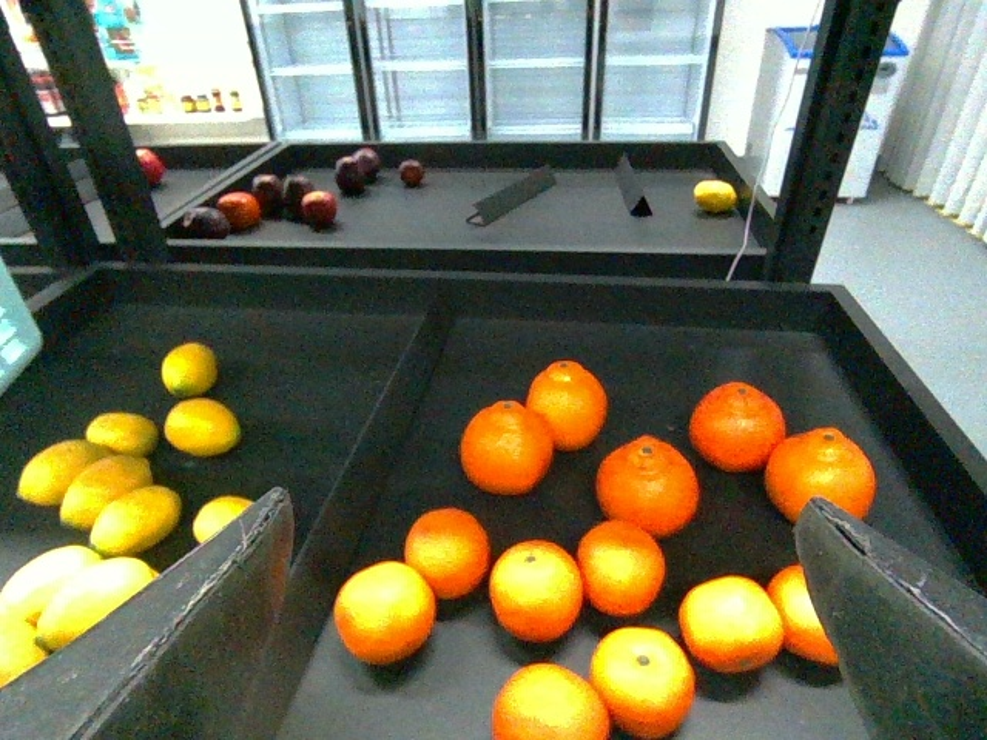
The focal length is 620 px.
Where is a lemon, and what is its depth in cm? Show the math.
Location: (139, 520)
Edge pixels: (121, 497), (150, 546)
Size in pixels = sqrt((150 - 121)^2 + (546 - 497)^2) = 57 px
Actual size: about 5.5 cm
Depth = focal length * actual size / size in pixels = 620 * 5.5 / 57 = 59.8 cm
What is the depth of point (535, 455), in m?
0.623
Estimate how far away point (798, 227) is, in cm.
90.1
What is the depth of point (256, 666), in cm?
8.7
